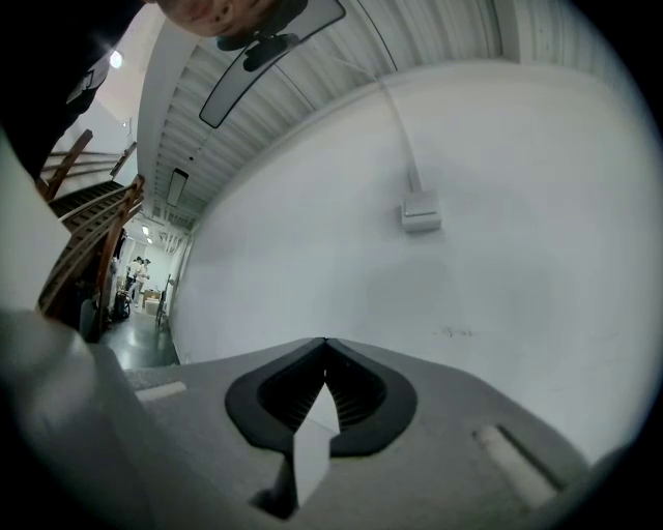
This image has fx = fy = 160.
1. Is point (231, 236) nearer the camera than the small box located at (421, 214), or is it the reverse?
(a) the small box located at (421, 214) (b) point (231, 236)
a
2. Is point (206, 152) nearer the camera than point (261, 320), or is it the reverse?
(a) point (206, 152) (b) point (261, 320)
b
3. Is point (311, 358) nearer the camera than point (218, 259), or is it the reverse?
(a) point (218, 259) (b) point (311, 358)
b
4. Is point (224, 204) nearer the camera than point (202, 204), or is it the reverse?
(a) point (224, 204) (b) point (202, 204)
a
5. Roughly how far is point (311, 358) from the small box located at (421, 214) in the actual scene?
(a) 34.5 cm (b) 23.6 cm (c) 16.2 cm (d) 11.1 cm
a
